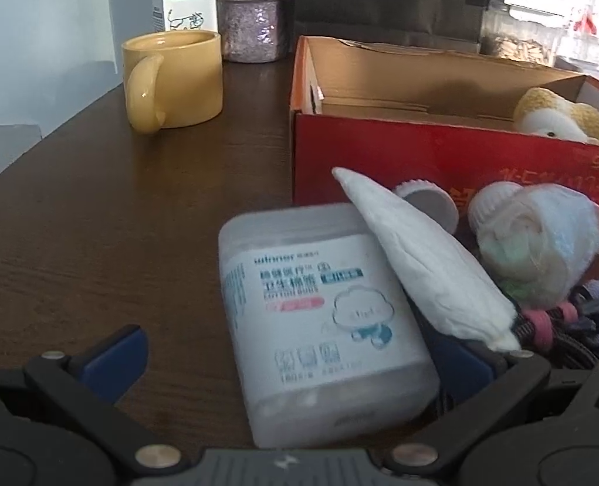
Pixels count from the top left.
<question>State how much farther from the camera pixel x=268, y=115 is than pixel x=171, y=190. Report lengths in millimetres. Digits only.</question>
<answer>118</answer>
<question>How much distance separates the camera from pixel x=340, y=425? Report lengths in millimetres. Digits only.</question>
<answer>132</answer>
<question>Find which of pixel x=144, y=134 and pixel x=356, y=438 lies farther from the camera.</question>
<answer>pixel x=144, y=134</answer>
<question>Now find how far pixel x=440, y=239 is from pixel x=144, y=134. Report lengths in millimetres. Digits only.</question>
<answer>305</answer>
